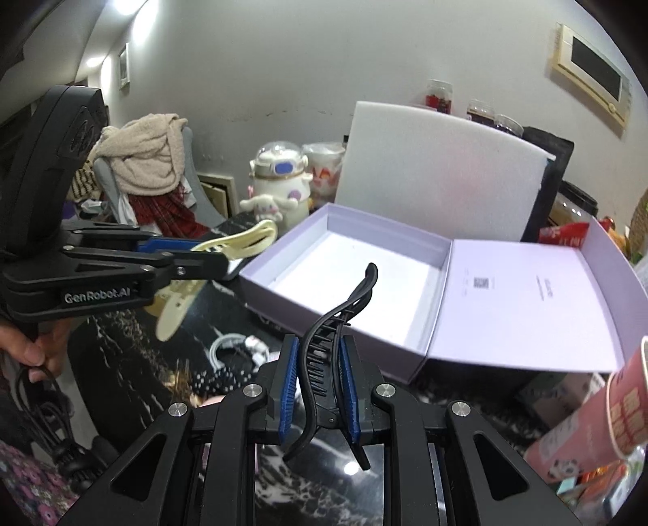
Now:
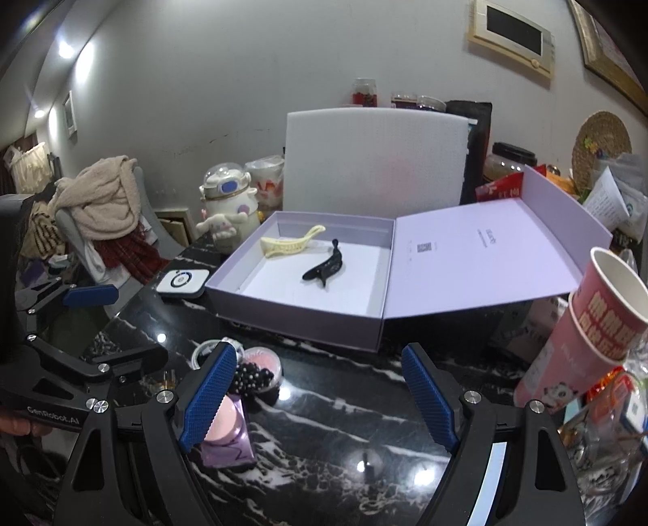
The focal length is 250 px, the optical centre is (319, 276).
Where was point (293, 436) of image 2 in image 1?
[303, 456]
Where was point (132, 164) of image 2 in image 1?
[182, 124]
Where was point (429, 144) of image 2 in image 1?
[504, 169]
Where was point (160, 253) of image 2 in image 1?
[196, 217]
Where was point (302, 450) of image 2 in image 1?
[309, 472]
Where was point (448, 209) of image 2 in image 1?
[509, 244]
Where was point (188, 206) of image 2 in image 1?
[234, 175]
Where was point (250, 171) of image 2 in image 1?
[307, 154]
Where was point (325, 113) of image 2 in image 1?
[398, 109]
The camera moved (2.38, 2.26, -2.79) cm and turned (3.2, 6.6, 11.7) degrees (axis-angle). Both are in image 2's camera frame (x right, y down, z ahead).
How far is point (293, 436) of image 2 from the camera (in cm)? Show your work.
Same point in image 1: (303, 456)
Lens distortion: too large to triangulate
Estimated depth ~ 20.0 cm
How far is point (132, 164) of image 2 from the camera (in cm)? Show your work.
Same point in image 1: (182, 124)
Lens distortion: too large to triangulate
Estimated depth ~ 74.5 cm
